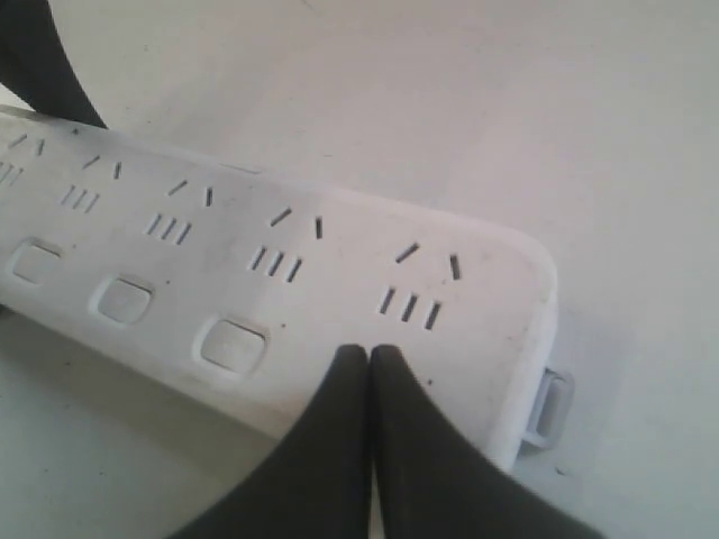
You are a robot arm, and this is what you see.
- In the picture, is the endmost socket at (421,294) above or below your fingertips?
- above
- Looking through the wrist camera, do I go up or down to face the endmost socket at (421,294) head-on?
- up
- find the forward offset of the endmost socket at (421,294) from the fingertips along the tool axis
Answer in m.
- ~0.013 meters
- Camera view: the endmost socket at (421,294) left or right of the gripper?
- right
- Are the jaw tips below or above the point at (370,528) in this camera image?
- above
